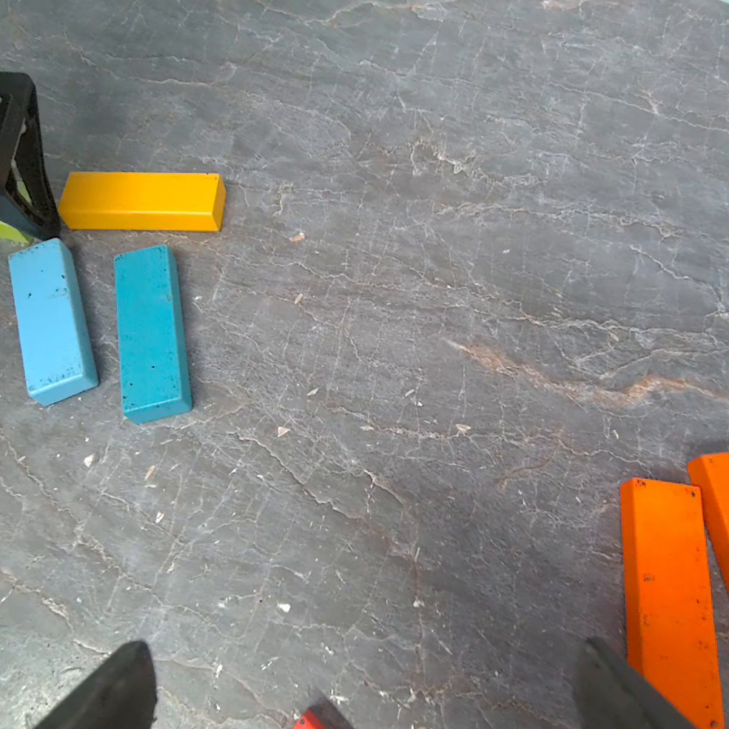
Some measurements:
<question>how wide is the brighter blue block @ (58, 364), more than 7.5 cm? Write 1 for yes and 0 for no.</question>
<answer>0</answer>
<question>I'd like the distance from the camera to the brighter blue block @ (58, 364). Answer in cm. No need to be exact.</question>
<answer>25 cm</answer>
